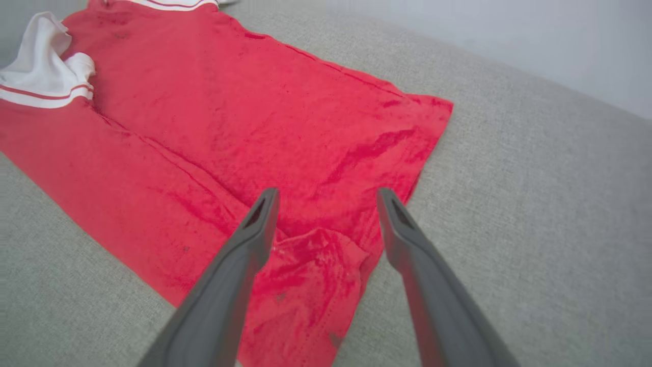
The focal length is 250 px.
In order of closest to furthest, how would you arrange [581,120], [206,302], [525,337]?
[206,302], [525,337], [581,120]

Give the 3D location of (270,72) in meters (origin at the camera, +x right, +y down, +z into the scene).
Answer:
(-0.052, -0.106, 0.244)

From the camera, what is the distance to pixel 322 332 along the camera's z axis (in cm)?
14.2

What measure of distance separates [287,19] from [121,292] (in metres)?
0.316

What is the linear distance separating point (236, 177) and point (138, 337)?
120mm

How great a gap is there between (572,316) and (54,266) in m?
0.358

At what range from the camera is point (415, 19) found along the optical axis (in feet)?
1.459

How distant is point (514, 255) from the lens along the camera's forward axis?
168mm

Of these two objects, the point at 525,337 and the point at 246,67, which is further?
the point at 246,67

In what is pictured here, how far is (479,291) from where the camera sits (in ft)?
0.517

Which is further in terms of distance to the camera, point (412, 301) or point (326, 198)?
point (326, 198)

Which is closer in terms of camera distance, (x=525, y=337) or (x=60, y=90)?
(x=525, y=337)

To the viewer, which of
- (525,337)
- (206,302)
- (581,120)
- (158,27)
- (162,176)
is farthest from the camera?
(158,27)

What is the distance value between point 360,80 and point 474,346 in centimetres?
22.7

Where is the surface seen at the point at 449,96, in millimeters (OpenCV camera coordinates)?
(120, -81, 236)

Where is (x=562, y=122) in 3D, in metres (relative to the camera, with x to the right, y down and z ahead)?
(0.226, -0.055, 0.227)

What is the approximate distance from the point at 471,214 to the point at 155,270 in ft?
0.736

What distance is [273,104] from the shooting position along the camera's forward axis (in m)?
0.223

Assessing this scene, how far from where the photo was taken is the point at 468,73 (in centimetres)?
25.6

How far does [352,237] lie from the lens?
0.168 metres

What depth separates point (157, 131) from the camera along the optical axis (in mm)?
210

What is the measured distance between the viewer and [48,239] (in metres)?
0.177

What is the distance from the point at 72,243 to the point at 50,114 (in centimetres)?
14.0
